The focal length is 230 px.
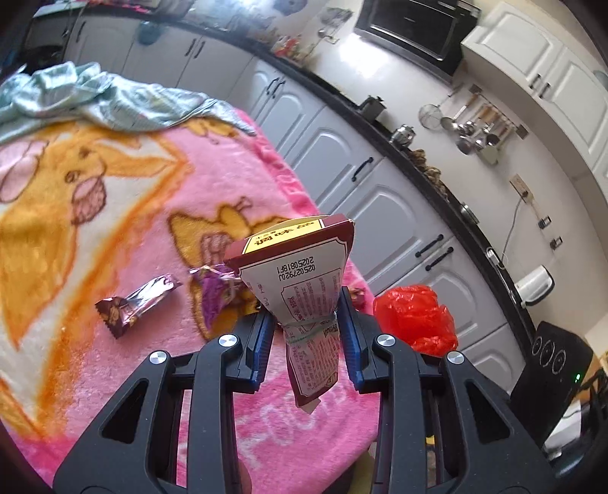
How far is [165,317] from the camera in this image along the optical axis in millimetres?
174

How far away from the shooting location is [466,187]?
105.9cm

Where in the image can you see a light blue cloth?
(95, 98)

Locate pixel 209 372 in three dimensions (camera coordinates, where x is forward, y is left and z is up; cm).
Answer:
(6.0, 2.9, -4.1)

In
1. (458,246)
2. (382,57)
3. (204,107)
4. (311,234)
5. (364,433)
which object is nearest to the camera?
(311,234)

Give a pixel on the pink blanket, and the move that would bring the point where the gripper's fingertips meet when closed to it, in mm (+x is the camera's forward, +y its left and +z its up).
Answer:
(114, 228), offset (55, 198, 49)

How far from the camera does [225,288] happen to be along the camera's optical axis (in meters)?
0.204

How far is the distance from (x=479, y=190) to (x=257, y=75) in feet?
5.024

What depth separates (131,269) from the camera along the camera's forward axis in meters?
0.177

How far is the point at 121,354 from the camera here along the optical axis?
0.127m

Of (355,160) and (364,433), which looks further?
(355,160)

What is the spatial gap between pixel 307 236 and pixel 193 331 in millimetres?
159

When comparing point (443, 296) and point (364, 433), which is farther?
point (443, 296)

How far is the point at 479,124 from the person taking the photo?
0.931m

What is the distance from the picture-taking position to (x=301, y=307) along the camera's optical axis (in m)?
0.105

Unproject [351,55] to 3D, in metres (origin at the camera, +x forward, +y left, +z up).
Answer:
(1.365, -0.369, 1.444)

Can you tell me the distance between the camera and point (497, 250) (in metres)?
0.967

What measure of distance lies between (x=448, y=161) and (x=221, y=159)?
1.257 metres

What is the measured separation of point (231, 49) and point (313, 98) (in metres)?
0.788
